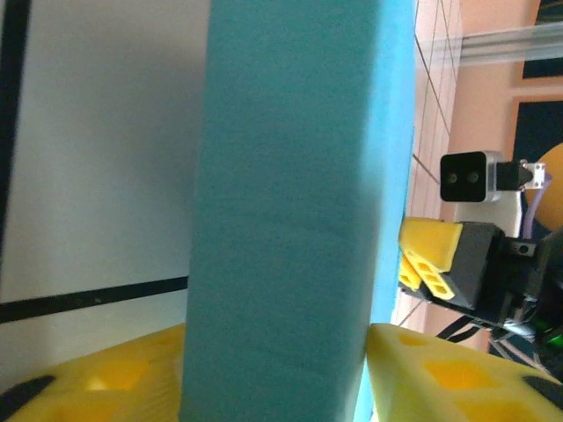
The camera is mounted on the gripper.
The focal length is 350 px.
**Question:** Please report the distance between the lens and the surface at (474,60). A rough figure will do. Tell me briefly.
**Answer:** The surface at (474,60) sits about 67 cm away.

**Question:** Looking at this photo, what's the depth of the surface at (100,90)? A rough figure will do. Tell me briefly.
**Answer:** 7 cm, roughly.

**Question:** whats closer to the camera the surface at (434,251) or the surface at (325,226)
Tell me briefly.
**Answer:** The surface at (325,226) is the nearer one.

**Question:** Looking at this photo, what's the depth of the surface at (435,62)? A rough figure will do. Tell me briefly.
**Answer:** Maybe 44 cm.

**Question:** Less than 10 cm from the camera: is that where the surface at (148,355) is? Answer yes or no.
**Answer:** yes

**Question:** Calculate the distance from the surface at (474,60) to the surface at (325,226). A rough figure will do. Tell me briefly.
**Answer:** That's roughly 77 cm.

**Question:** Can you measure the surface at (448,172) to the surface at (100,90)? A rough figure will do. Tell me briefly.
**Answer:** They're about 28 cm apart.

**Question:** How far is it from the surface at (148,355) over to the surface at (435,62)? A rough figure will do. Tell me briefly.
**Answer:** About 48 cm.

